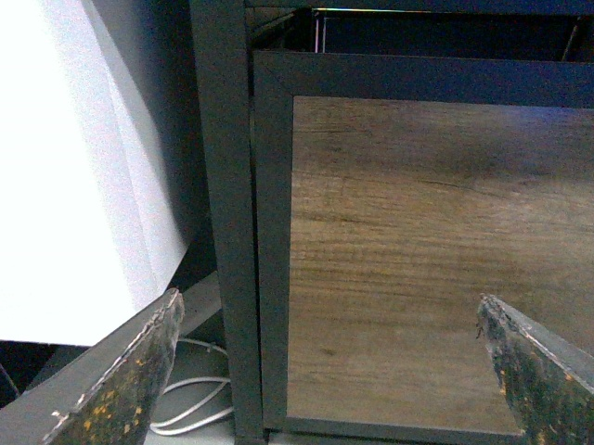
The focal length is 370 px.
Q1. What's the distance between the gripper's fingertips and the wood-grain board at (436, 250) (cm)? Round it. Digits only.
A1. 24

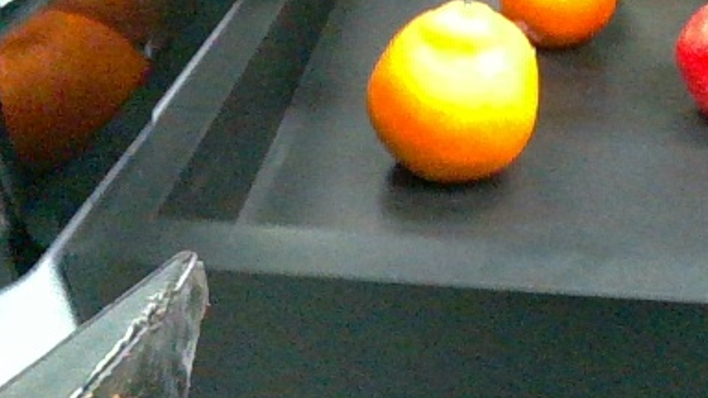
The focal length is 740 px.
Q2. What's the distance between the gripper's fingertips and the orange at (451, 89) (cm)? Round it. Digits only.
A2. 25

